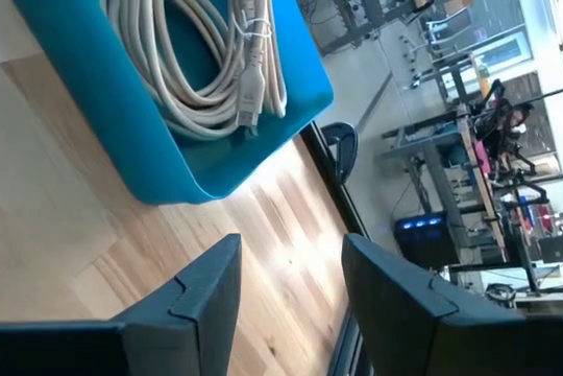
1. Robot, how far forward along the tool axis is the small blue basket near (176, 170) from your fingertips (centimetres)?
8.4
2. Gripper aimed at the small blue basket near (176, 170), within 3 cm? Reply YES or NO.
NO
